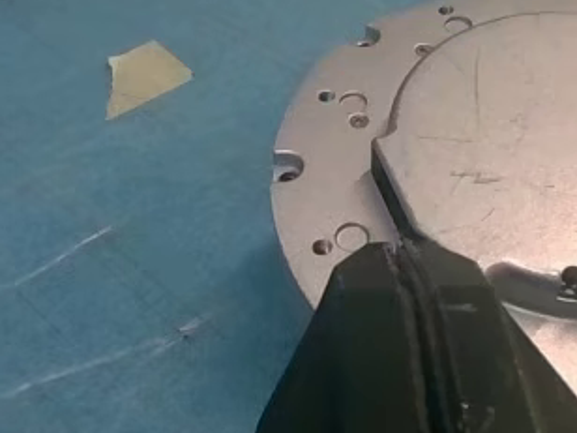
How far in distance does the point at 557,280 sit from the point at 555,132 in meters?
0.027

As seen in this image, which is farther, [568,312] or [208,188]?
[208,188]

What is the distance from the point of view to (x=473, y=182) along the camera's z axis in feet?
0.362

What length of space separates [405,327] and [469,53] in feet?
0.237

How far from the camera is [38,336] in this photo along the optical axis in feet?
0.472

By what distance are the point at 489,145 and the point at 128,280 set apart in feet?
0.260

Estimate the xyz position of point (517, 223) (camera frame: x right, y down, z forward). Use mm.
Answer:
(33, 1, 105)

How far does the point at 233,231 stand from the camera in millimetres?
163

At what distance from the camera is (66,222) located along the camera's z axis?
0.166 metres

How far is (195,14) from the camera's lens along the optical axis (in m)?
0.233

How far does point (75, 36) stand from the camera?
22.4 centimetres

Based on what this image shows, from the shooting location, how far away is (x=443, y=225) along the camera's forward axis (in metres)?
0.107

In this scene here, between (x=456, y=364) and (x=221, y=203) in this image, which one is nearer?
(x=456, y=364)

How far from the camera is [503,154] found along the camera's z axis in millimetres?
113

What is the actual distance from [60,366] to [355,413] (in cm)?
9.1

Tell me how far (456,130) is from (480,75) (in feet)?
0.045

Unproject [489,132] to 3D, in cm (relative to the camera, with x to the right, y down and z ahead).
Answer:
(3.2, -1.3, 11.6)

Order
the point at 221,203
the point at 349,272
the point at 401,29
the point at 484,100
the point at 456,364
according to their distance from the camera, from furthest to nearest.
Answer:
the point at 221,203, the point at 401,29, the point at 484,100, the point at 349,272, the point at 456,364

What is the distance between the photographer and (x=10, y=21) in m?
0.232

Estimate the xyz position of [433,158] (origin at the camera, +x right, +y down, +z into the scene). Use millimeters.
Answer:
(23, -9, 115)

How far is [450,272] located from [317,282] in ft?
0.086

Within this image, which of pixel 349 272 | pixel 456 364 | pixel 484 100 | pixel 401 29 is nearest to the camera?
pixel 456 364

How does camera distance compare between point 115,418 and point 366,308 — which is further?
point 115,418
